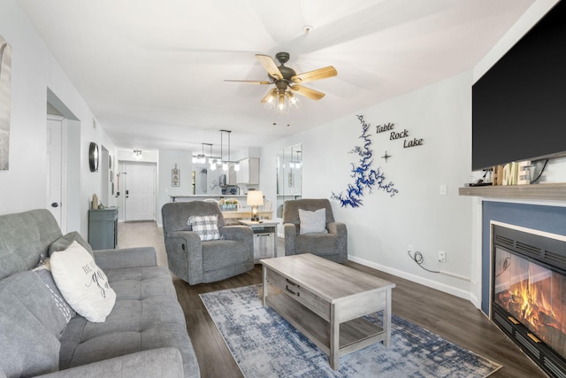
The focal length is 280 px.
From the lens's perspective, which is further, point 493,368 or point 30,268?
point 493,368

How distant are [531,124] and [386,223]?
2.33 meters

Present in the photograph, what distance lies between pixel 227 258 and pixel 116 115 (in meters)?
3.12

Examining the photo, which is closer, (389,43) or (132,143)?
(389,43)

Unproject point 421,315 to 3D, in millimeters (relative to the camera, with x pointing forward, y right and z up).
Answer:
(2527, 1262, -1153)

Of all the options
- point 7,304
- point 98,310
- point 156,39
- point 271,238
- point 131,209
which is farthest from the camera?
point 131,209

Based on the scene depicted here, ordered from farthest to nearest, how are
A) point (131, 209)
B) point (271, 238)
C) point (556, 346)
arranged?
point (131, 209)
point (271, 238)
point (556, 346)

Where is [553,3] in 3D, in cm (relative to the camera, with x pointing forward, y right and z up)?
(172, 168, 115)

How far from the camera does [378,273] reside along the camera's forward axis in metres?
3.83

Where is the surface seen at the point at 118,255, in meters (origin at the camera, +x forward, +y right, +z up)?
(2.34, -1.39, -0.56)

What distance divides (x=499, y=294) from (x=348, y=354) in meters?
1.47

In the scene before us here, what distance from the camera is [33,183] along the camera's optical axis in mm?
2203

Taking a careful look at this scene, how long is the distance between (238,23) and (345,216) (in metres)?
3.36

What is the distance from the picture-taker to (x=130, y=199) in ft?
30.7

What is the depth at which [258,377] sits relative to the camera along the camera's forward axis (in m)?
1.68

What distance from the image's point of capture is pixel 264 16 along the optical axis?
1985 millimetres

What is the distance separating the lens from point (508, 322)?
7.00 feet

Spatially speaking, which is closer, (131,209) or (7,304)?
(7,304)

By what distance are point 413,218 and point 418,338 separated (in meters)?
1.72

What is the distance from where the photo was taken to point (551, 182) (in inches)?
69.9

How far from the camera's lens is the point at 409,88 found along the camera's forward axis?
338cm

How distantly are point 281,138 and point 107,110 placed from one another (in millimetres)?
3566

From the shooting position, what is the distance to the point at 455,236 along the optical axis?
3061 millimetres
